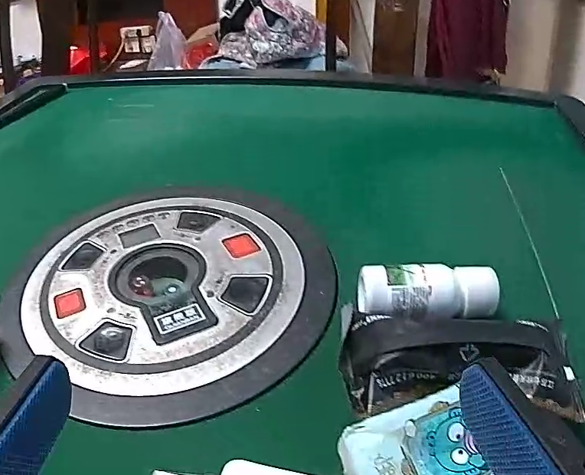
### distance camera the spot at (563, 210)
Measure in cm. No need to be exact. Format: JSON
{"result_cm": 36}

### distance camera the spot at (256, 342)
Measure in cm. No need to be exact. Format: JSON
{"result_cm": 26}

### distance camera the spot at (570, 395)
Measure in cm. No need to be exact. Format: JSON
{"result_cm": 19}

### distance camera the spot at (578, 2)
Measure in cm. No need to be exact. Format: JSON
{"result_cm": 151}

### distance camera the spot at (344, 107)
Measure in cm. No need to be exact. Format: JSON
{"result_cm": 54}

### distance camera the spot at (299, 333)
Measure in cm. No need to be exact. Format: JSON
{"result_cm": 26}

